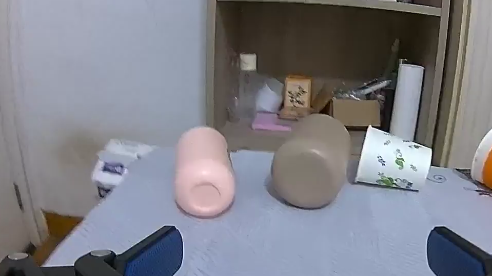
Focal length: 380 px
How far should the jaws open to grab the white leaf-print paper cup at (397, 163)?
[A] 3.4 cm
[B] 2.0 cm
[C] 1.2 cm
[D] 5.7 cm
[D] 5.7 cm
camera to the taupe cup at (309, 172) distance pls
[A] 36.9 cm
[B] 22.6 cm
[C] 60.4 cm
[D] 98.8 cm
[A] 36.9 cm
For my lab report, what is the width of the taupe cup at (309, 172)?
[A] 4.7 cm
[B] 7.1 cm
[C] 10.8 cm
[B] 7.1 cm
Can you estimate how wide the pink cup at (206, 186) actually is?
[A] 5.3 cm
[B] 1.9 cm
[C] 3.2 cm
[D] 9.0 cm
[A] 5.3 cm
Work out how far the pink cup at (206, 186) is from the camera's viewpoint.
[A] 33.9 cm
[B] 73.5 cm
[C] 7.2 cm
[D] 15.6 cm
[A] 33.9 cm
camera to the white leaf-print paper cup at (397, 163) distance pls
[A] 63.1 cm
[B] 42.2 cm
[B] 42.2 cm
